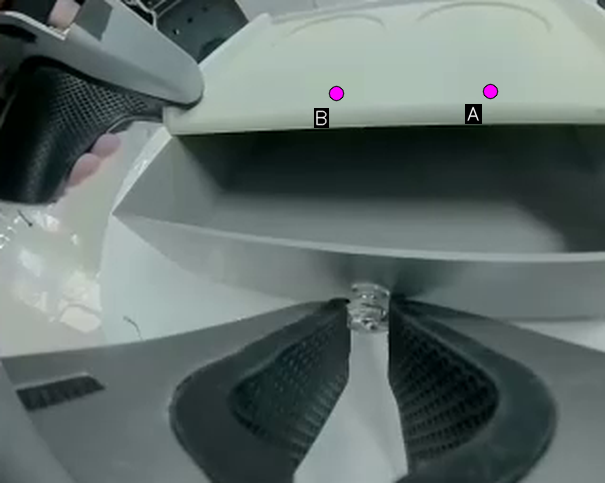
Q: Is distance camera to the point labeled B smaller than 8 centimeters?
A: nope
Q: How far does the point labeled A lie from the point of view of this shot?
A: approximately 8.3 centimeters
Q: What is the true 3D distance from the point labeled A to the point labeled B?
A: approximately 6.6 centimeters
